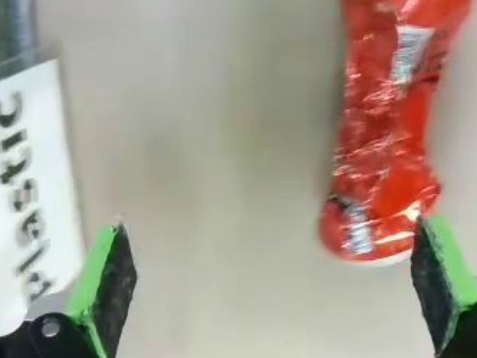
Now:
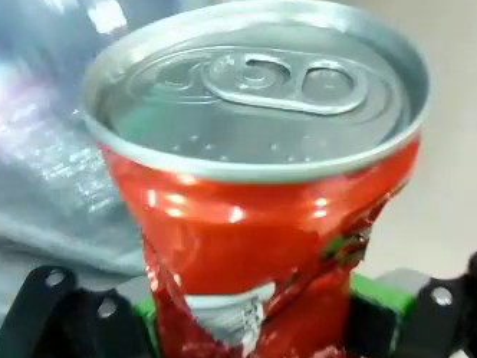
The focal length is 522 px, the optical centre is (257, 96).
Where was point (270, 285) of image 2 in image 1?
moved
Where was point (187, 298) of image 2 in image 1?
moved
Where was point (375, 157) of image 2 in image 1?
moved
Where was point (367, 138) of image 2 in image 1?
moved
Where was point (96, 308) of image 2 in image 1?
on the gripper
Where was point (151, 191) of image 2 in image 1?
moved
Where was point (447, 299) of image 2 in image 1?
on the gripper
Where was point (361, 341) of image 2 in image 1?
on the gripper
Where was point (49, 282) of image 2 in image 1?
on the gripper
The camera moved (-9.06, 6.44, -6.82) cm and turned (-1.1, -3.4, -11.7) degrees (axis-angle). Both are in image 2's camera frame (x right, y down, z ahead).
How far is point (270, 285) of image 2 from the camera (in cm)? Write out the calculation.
Match in image 1: it moved, so can't triangulate
Depth ~ 9.3 cm
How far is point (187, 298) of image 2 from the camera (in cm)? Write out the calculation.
Match in image 1: it moved, so can't triangulate
Depth ~ 9.5 cm
